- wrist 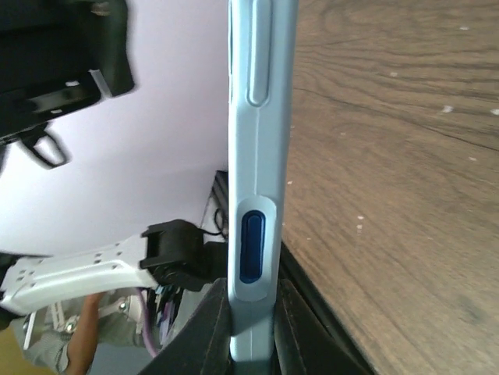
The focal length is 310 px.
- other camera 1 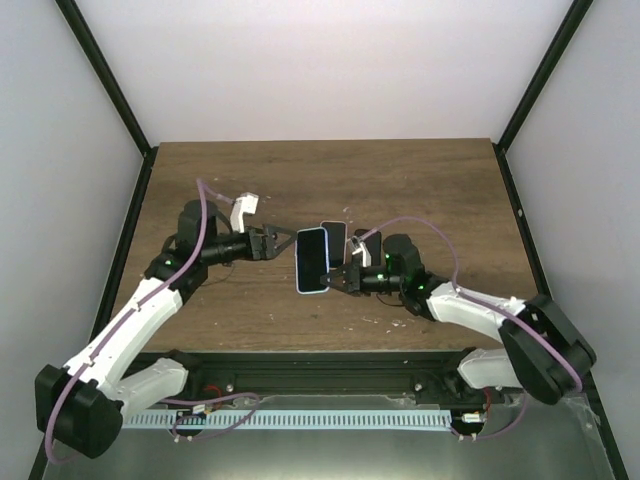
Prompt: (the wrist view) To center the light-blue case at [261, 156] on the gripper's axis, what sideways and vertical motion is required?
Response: I'd say 0.1 cm right and 5.0 cm up.

